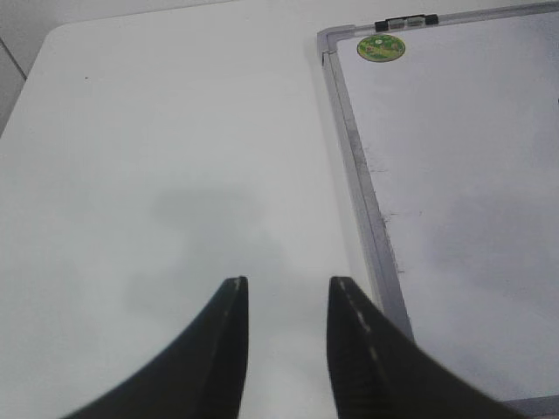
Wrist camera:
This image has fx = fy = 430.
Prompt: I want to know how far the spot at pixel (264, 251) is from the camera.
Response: 14.7 in

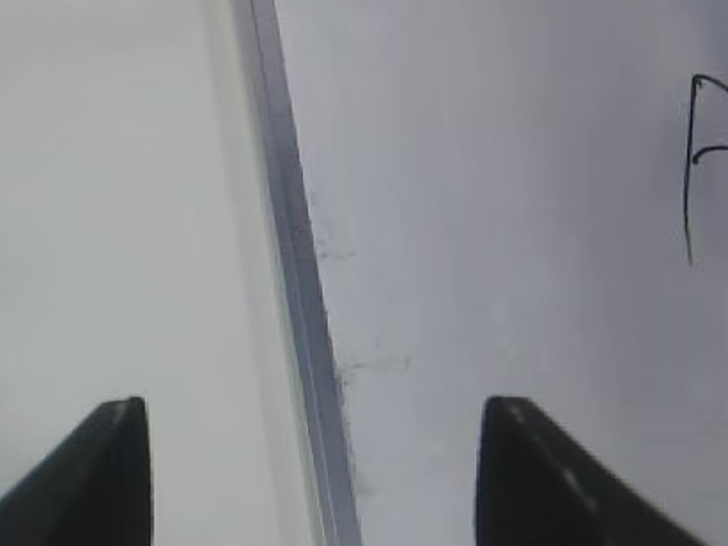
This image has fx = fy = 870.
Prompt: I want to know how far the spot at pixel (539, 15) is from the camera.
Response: 17.8 in

